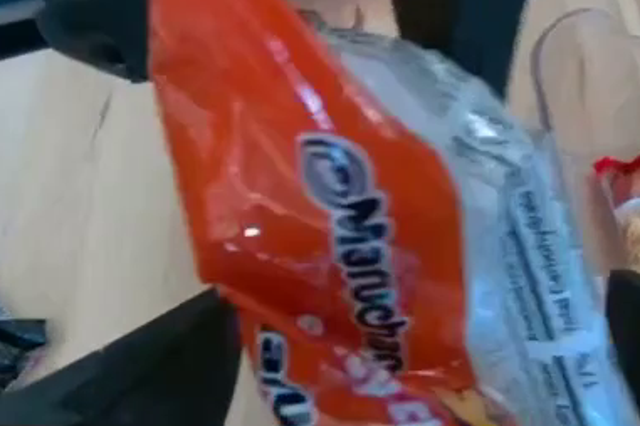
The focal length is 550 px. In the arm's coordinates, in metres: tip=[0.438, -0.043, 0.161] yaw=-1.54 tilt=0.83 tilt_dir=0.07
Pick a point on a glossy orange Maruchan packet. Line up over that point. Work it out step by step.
Glossy orange Maruchan packet: at (380, 260)
Spot straight below the gripper: (399, 414)
Error right in the image: about -0.007 m
Error up in the image: about -0.002 m
Image right, in the arm's axes = (cos(yaw), sin(yaw)) = (cos(-1.54), sin(-1.54)) = (0.031, -1.000)
Image up, in the arm's axes = (-sin(yaw), cos(yaw)) = (1.000, 0.031)
Move = error right * image right + error up * image up = -0.007 * (0.031, -1.000) + (-0.002) * (1.000, 0.031) = (-0.002, 0.007) m
Goal = tip + move = (0.438, -0.043) + (-0.002, 0.007) = (0.436, -0.036) m
Length of the move = sqrt((-0.002)^2 + 0.007^2) = 0.007 m
Lined up already (within 0.02 m)? 0.007 < 0.02, so yes
